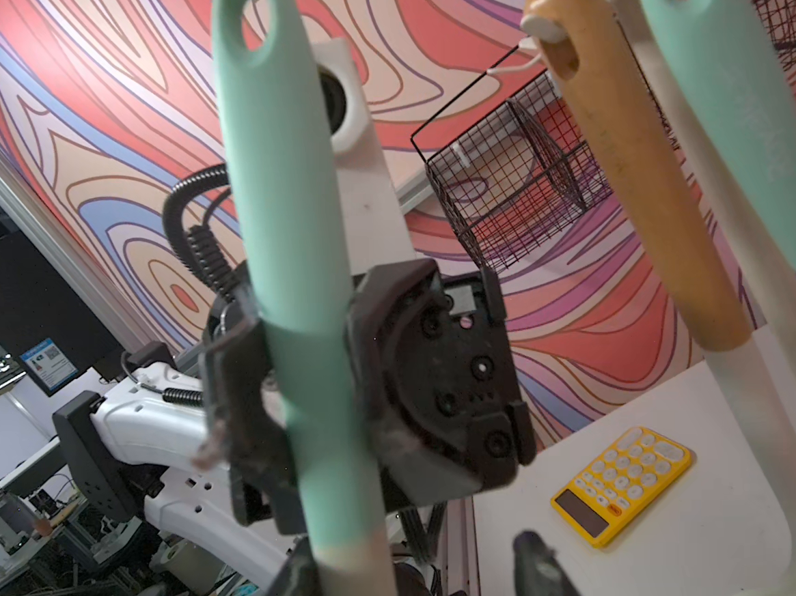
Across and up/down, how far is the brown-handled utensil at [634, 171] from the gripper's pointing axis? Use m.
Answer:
You'd move 0.064 metres right and 0.058 metres up.
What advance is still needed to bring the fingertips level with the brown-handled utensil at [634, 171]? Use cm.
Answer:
That'd be 7.6 centimetres.
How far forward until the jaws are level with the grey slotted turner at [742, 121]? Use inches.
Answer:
Around 2.5 inches to go.
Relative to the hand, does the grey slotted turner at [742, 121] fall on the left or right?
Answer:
For the grey slotted turner at [742, 121], it's right.
